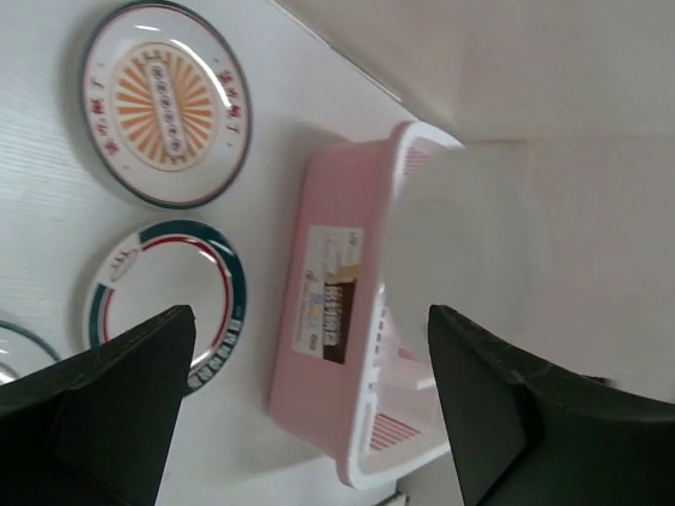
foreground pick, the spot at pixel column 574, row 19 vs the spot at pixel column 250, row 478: The spot at pixel column 574, row 19.
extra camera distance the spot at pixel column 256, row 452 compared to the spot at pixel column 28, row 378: 0.489 metres.
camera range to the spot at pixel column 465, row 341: 0.109 metres.
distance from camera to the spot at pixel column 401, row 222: 0.491 metres.
